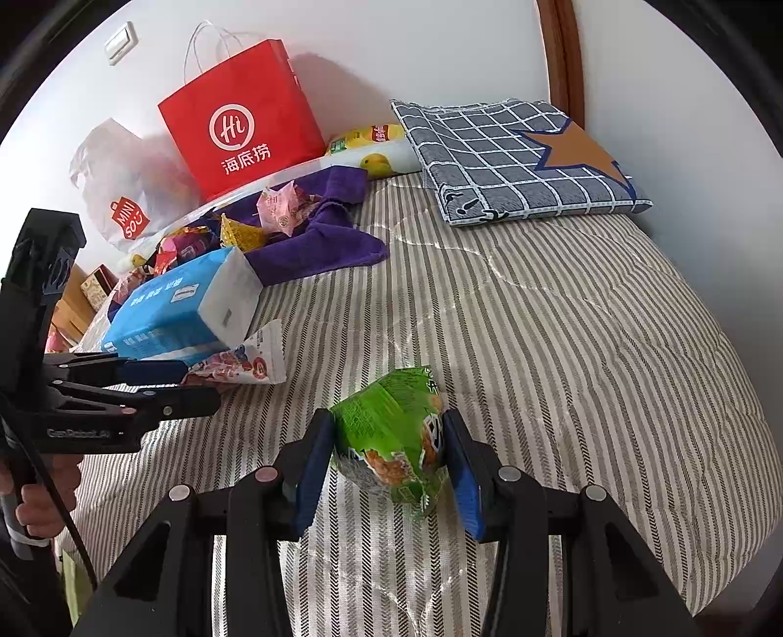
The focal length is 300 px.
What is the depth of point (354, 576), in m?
0.108
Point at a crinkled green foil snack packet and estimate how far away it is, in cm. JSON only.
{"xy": [390, 429], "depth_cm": 9.9}
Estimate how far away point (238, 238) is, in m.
0.262
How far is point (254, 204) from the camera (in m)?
0.390
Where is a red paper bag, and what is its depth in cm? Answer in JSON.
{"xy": [243, 122], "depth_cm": 33.6}
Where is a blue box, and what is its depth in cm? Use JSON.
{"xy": [196, 310], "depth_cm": 17.2}
